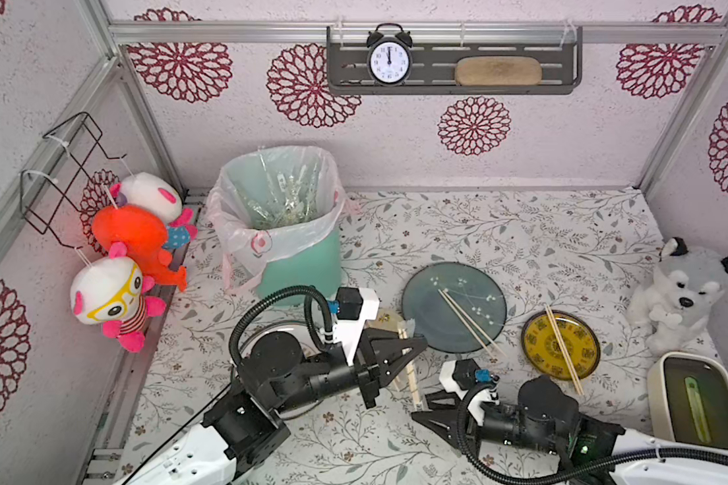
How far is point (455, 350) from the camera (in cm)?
94.7
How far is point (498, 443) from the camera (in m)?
0.664
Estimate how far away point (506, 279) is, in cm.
107.4
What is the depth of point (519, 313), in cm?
101.7
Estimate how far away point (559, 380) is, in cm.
91.4
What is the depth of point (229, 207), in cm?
88.8
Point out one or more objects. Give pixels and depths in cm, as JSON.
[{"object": "yellow black patterned plate", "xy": [541, 346], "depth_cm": 96.3}]
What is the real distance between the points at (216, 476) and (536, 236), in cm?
85.5
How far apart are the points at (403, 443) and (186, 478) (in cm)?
43.2
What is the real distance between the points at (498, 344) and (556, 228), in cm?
36.3
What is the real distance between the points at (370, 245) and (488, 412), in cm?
54.6
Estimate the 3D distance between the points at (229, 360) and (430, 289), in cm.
42.9
